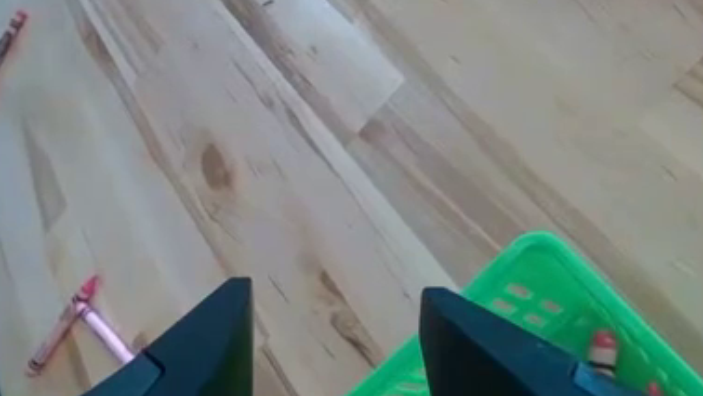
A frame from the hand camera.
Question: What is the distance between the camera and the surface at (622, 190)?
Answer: Roughly 22.4 centimetres

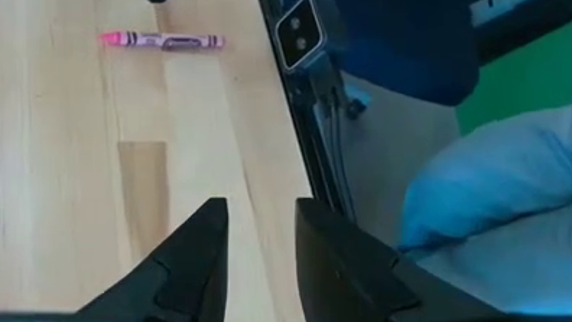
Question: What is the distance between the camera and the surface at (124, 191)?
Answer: Roughly 26.3 centimetres

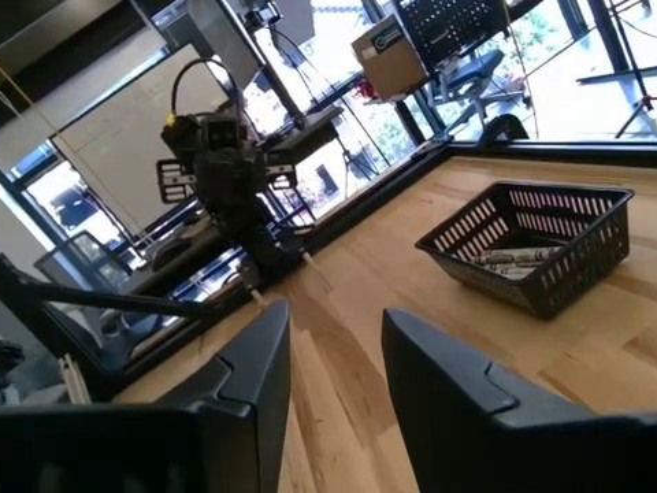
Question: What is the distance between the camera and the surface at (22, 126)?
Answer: Roughly 325.4 centimetres

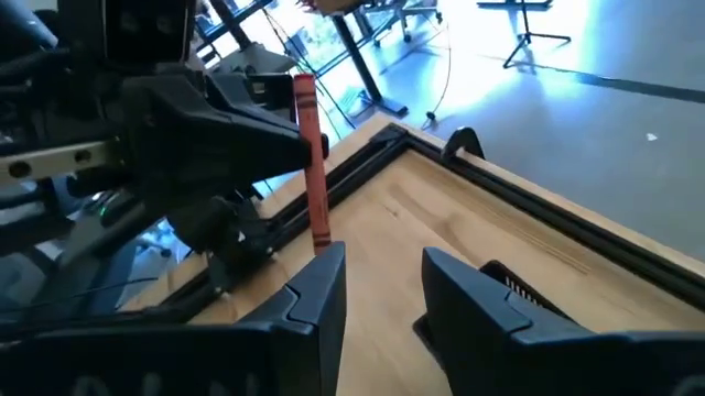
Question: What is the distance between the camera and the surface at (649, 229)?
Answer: Roughly 120.5 centimetres

